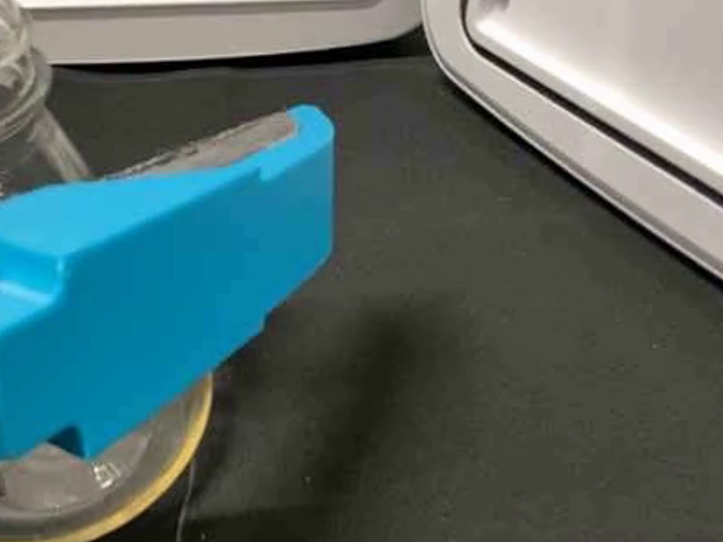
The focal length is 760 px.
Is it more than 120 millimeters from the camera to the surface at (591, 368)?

yes

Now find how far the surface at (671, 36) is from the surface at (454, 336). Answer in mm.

108 millimeters

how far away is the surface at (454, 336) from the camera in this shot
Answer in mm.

233 millimeters

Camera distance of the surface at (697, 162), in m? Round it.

0.23 meters

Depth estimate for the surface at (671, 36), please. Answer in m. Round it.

0.23 meters

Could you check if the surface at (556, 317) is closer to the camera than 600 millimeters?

yes

